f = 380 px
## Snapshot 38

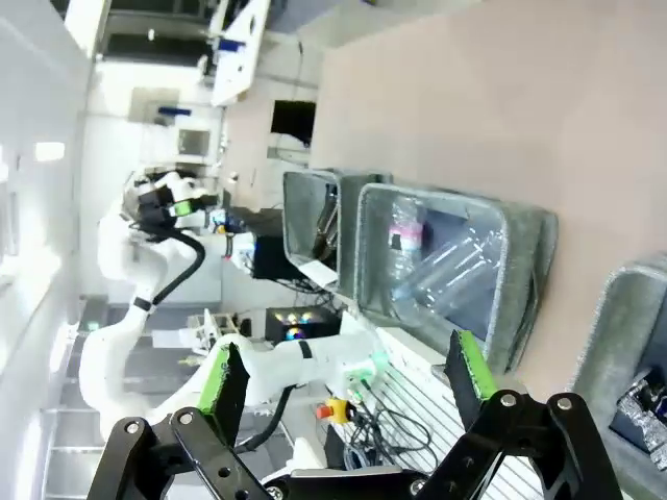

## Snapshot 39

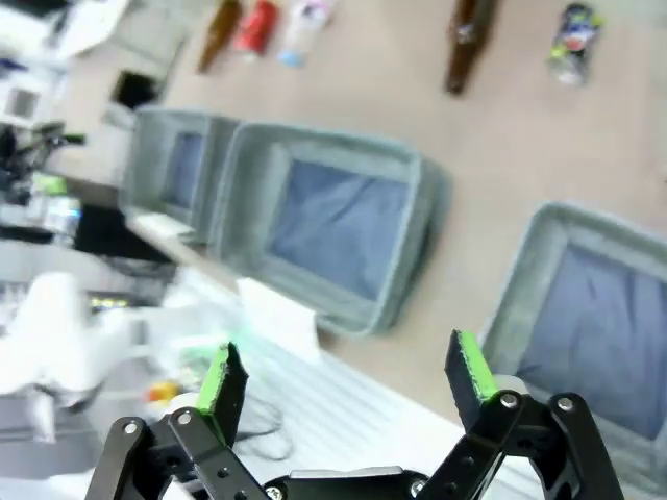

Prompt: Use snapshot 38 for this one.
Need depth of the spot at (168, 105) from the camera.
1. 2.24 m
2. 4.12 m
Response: 2.

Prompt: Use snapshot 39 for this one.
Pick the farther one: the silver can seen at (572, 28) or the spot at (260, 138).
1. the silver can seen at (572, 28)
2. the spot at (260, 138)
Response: 2.

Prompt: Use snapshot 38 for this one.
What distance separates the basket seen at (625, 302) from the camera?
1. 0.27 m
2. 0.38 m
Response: 1.

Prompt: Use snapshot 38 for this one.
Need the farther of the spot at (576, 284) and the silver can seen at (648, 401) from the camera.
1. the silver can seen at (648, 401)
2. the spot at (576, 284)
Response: 2.

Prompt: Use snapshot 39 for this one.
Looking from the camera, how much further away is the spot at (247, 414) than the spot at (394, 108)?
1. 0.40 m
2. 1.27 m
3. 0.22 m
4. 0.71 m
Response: 3.

